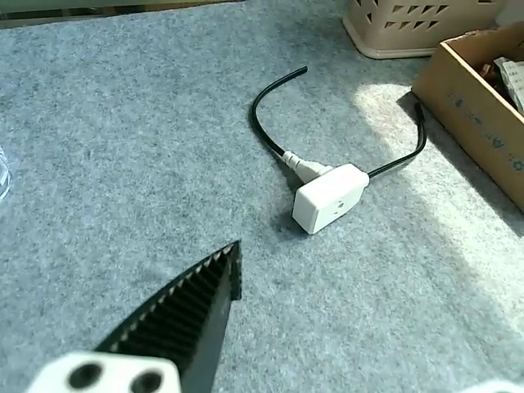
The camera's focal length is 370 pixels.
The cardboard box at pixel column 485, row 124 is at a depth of 28.3 centimetres.
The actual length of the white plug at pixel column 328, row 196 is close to 5.6 centimetres.
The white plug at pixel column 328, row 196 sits 22.4 centimetres from the camera.
